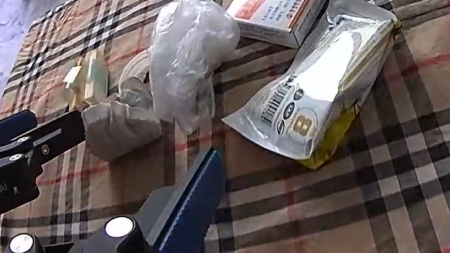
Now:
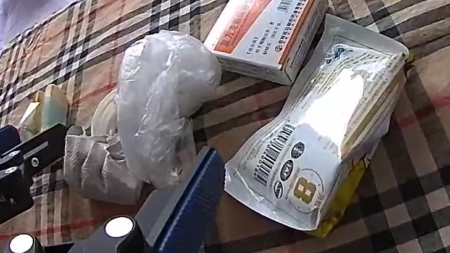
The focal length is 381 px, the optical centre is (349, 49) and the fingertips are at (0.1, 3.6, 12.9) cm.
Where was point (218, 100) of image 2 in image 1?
[235, 60]
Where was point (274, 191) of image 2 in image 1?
[277, 128]
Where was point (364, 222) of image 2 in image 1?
[351, 158]
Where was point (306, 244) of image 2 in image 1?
[300, 178]
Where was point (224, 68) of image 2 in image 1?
[242, 33]
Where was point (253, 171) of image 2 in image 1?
[260, 114]
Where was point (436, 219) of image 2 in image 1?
[413, 159]
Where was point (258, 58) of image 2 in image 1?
[272, 23]
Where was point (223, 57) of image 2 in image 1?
[242, 23]
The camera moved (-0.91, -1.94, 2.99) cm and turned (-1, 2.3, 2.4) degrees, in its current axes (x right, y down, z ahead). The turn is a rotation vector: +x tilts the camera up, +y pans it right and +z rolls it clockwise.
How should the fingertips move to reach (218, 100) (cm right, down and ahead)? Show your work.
Same point in image 1: (235, 60)
Lens distortion: small
Without the rotation = (235, 60) rotated by (1, -2.3, -2.4) degrees = (219, 59)
Parallax in y = 59 - 100 = -41 px
Pixels from centre = 59 - 49 = 10 px
Depth = (focal length * move down - pixels from centre * move ahead) / parallax = (381 * (-1.94) - 10 * 2.99) / (-41) = (-739.14 - 29.9) / (-41) = -769.04 / (-41) = 18.8 cm
Right of the camera ≈ -6.8 cm
Down from the camera ≈ 2.7 cm
Offset = (right, down, depth) - fingertips = (-6.8, 2.7, 18.8) - (0.1, 3.6, 12.9) = (-6.9, -0.9, 5.9) cm
If I closed now, would that point be between the fingertips? no
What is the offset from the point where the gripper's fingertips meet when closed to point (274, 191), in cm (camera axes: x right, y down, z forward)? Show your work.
Same point in image 1: (277, 128)
Lens distortion: too large to triangulate
Depth ≈ 13.4 cm
Right of the camera ≈ -2.8 cm
Down from the camera ≈ 5.4 cm
Offset = (right, down, depth) - fingertips = (-2.8, 5.4, 13.4) - (0.1, 3.6, 12.9) = (-2.9, 1.8, 0.5) cm
If I closed now, would that point be between the fingertips? maybe
